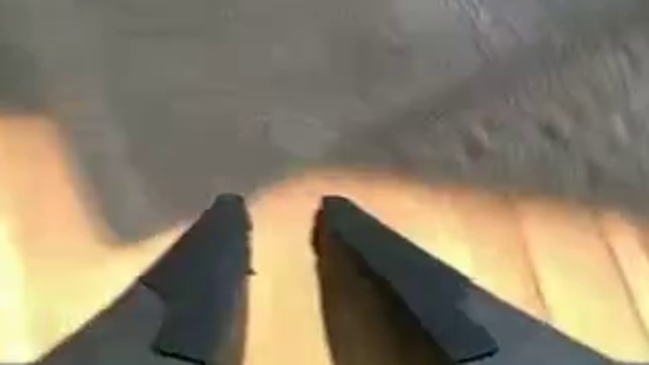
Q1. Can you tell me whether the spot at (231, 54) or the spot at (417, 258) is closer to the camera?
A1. That would be the spot at (417, 258).

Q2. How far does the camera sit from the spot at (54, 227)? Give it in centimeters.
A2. Around 14.7 cm.

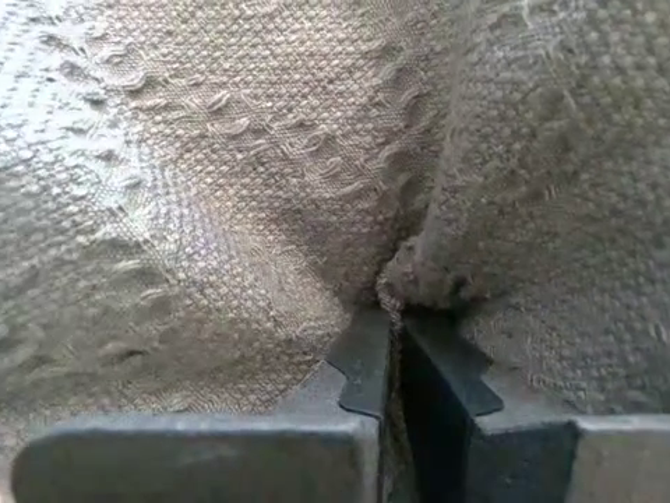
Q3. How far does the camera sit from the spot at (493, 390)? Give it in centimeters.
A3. Around 6.3 cm.

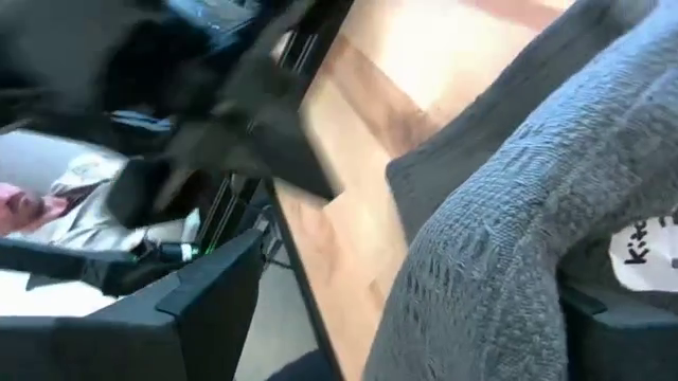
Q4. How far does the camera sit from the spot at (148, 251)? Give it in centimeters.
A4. Around 51.5 cm.

